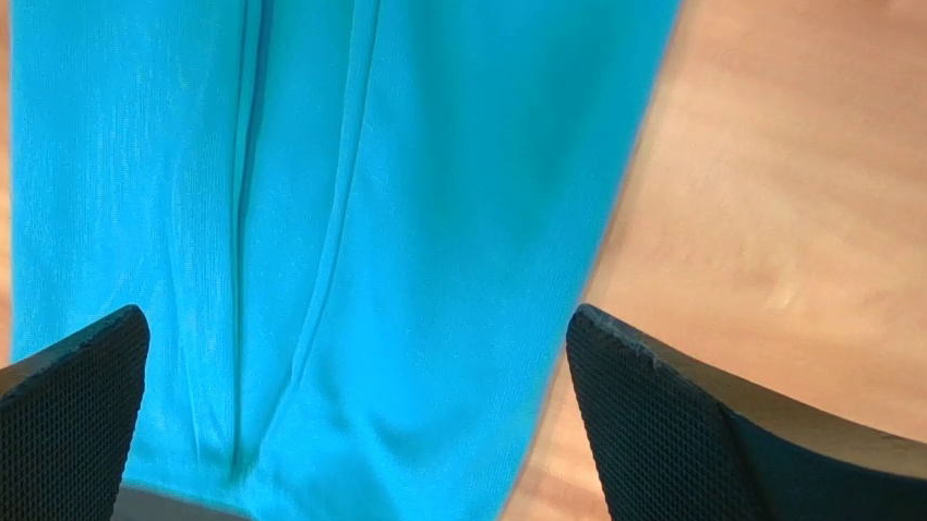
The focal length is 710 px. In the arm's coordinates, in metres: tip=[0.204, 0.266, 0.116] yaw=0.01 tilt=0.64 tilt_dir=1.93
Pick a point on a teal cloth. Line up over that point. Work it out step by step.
Teal cloth: pixel (341, 27)
Going straight down, the gripper lands at: (437, 201)
Error right in the image ≈ -0.033 m
Error up in the image ≈ 0.058 m
Image right, in the arm's axes = (cos(yaw), sin(yaw)) = (cos(0.01), sin(0.01)) = (1.000, 0.010)
Image up, in the arm's axes = (-sin(yaw), cos(yaw)) = (-0.010, 1.000)
Move = error right * image right + error up * image up = -0.033 * (1.000, 0.010) + 0.058 * (-0.010, 1.000) = (-0.034, 0.058) m
Target = tip + move = (0.204, 0.266) + (-0.034, 0.058) = (0.170, 0.324) m
Length of the move = sqrt((-0.034)^2 + 0.058^2) = 0.067 m
Lined up before the move (within 0.02 m)? 0.067 >= 0.02, so no
